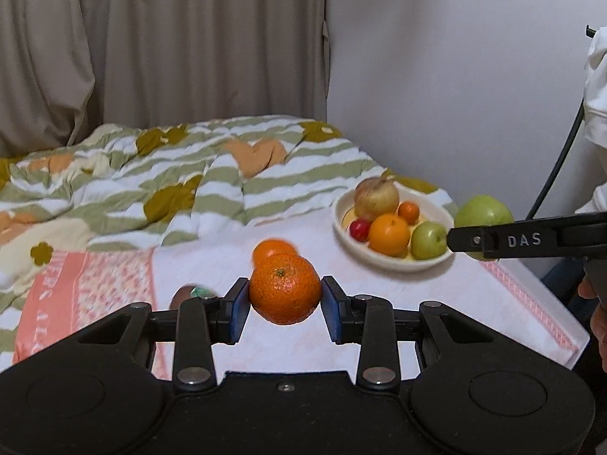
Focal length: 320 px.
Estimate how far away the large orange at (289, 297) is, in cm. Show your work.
True size ≈ 3.2 cm
Endpoints: (265, 260), (304, 319)
Size in pixels = √((304 - 265)² + (319 - 260)²) = 71 px
Depth = focal length · true size / size in pixels = 320 · 3.2 / 71 = 14.4 cm
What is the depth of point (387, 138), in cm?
119.2
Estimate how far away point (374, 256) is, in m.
0.385
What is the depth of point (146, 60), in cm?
118.2
